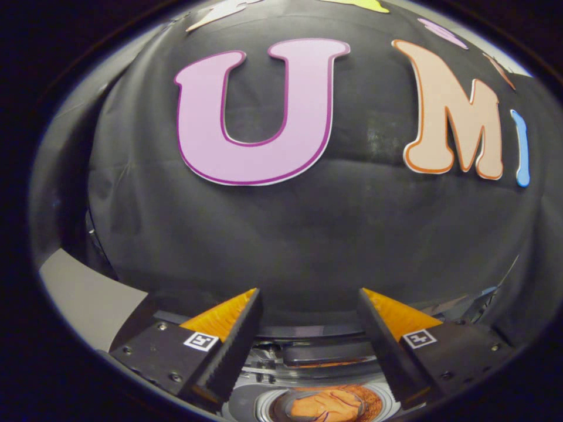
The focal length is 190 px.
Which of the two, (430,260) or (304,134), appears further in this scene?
(430,260)

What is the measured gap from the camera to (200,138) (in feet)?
0.856

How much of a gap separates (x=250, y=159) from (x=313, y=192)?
0.105 m

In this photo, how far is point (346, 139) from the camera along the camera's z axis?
23.2cm

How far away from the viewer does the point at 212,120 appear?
24.9 cm

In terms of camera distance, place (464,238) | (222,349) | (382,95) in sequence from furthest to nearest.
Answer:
1. (464,238)
2. (382,95)
3. (222,349)

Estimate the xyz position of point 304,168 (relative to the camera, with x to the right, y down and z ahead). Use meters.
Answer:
(0.029, -0.067, 0.256)

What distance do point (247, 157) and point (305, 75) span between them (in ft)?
0.526

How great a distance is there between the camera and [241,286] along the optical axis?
13.97 inches

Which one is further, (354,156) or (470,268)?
(470,268)

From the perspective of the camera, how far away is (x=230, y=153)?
0.263 meters

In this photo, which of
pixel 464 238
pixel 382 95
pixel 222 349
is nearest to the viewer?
pixel 222 349

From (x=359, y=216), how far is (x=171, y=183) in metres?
0.323

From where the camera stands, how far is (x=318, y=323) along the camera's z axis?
0.367 metres

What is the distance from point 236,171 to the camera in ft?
0.893

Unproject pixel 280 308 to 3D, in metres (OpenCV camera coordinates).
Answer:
(-0.011, 0.234, 0.360)

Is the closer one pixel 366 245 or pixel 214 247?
pixel 366 245

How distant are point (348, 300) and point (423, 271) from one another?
0.172 metres

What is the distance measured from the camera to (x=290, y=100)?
8.73 inches

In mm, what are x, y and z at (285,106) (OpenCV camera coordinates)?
(-1, -163, 226)

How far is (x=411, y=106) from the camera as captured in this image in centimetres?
19.4

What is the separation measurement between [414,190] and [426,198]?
0.031m

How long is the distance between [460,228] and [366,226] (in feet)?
0.693
